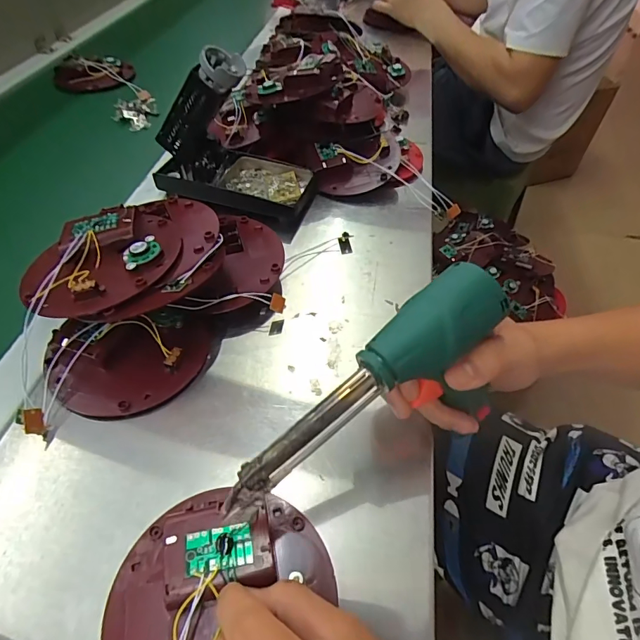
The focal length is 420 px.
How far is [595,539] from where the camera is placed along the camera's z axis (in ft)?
1.155

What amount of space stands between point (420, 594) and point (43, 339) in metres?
0.498

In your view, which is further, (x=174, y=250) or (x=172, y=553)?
(x=174, y=250)

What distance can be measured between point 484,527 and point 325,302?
278 mm

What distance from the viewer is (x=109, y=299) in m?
0.300

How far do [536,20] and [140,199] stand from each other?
0.706m

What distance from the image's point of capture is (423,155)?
0.556m

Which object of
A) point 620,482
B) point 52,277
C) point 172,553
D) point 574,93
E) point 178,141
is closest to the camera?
point 172,553

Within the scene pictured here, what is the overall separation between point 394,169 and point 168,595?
1.497ft

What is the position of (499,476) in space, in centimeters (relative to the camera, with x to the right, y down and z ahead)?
(18.4, 16.0, 43.5)

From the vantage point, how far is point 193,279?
30.9 centimetres

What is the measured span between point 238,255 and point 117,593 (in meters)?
0.268

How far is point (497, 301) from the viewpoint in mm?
236

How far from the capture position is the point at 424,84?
907mm

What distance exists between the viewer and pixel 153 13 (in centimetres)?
90.3

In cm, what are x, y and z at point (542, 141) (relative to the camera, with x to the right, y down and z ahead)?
(50.1, -40.1, 95.6)

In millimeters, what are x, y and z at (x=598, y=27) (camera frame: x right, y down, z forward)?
(510, -538, 779)

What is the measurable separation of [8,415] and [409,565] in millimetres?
464

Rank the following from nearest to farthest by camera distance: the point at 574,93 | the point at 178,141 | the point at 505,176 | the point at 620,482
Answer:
the point at 620,482 < the point at 178,141 < the point at 574,93 < the point at 505,176

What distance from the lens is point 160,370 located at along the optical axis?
32.5cm

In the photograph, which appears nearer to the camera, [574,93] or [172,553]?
[172,553]

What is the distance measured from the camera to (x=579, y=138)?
1863mm

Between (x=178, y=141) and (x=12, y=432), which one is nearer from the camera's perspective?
(x=12, y=432)
